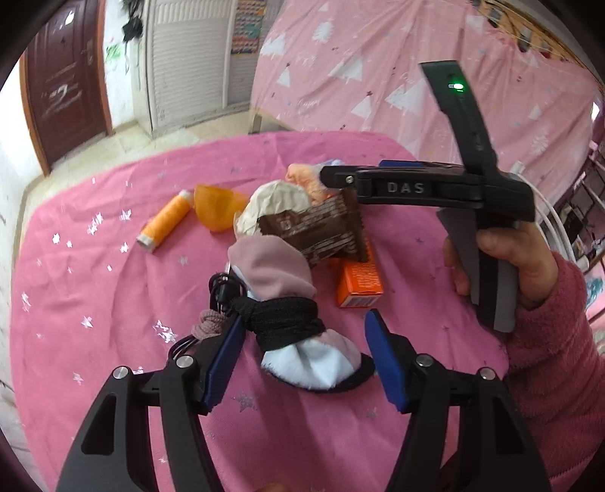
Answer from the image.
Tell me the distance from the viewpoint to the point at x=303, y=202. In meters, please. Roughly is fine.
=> 0.15m
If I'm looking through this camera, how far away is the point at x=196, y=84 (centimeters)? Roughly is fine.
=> 143cm
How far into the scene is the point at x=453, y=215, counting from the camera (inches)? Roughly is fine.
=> 6in
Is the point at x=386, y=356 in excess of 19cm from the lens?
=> No
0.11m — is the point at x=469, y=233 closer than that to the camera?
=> No
